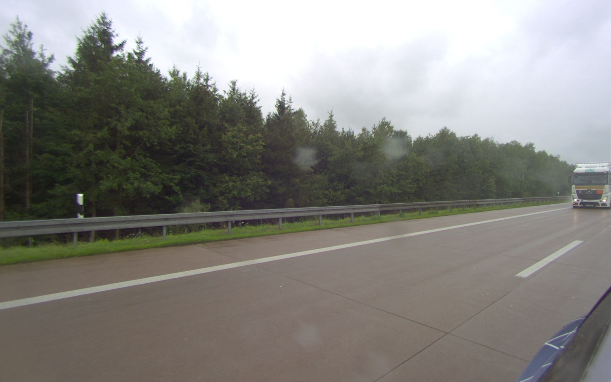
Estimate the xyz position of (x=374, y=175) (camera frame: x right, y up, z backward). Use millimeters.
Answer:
(9201, 1399, -39976)

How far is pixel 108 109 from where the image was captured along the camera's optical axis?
2345 centimetres

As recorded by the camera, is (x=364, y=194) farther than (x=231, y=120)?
Yes

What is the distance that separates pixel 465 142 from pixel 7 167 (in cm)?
6600

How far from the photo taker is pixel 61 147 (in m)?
19.3

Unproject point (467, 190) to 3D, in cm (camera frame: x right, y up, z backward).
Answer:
(2925, -46, -5574)

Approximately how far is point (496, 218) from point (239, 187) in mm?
17275

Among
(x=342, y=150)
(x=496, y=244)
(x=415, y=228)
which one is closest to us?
(x=496, y=244)

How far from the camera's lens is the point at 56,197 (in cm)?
1990

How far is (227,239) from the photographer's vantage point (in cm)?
921

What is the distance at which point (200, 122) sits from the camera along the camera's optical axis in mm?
25266

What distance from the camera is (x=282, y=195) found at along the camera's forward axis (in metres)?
29.7

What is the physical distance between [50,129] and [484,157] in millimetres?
71472

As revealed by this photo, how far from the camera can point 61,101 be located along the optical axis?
21131 mm

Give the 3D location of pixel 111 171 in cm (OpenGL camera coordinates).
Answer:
(-1158, 91, -1923)

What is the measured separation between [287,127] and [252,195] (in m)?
9.81

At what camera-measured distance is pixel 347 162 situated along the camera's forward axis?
38164mm

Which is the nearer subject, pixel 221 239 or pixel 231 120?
pixel 221 239

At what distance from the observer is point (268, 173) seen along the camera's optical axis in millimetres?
30279

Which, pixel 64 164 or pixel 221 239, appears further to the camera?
pixel 64 164

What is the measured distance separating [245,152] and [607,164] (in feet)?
100

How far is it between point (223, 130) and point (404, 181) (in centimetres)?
2458

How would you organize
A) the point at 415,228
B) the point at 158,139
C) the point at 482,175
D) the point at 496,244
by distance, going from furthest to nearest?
the point at 482,175 > the point at 158,139 > the point at 415,228 > the point at 496,244
